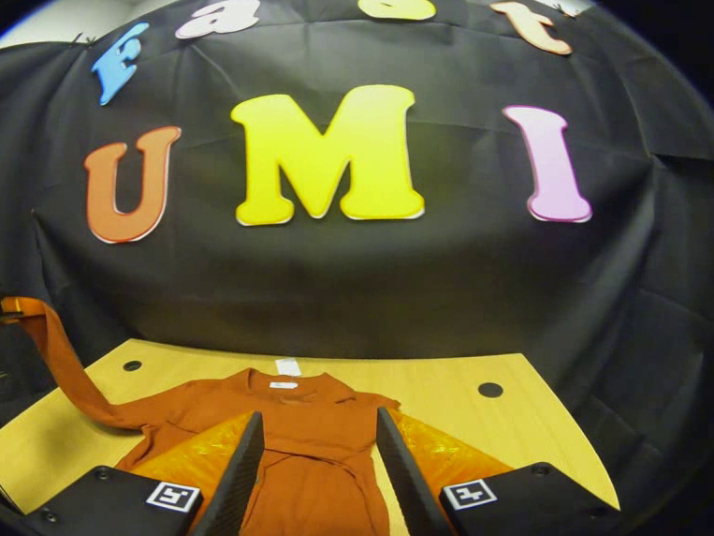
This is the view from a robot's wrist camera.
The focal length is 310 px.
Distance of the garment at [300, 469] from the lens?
Somewhere near 32.1cm.
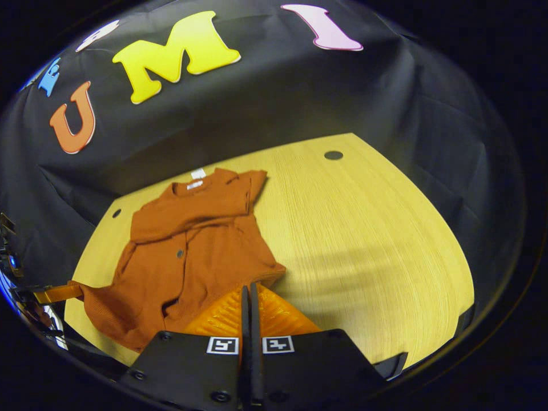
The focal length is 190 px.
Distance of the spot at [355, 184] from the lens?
Somewhere near 39.0cm.
